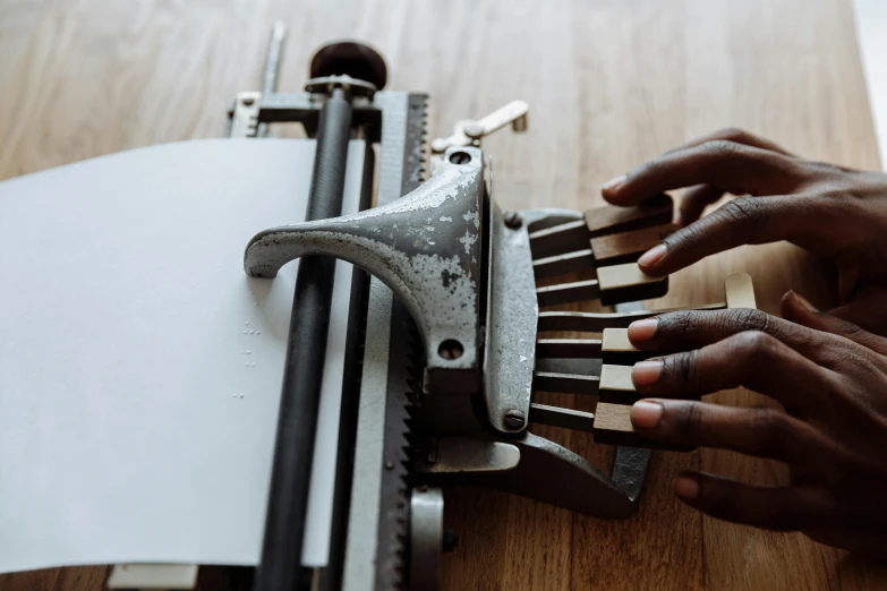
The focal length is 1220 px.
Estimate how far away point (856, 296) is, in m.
0.537
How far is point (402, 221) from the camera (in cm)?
47.0
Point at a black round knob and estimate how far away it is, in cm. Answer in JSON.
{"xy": [350, 62], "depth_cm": 58.1}
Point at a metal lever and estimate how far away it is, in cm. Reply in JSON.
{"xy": [482, 129], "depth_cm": 56.6}
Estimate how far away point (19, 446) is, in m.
0.461
